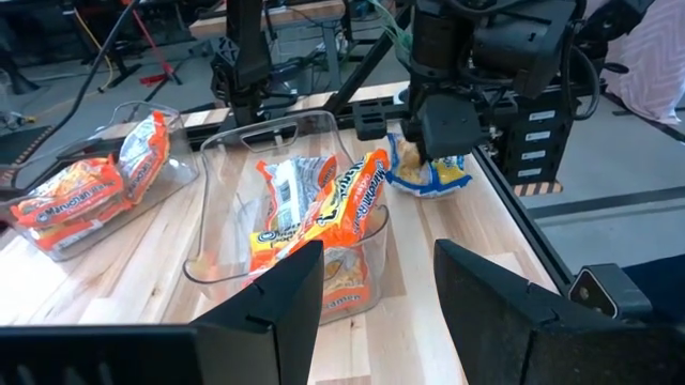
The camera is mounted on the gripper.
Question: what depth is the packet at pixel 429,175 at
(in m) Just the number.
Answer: 0.44

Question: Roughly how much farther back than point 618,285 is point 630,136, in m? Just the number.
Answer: 1.96

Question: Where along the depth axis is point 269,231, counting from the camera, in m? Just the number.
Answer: 0.40

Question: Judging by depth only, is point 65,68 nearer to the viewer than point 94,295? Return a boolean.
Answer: false

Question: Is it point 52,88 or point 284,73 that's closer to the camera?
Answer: point 284,73

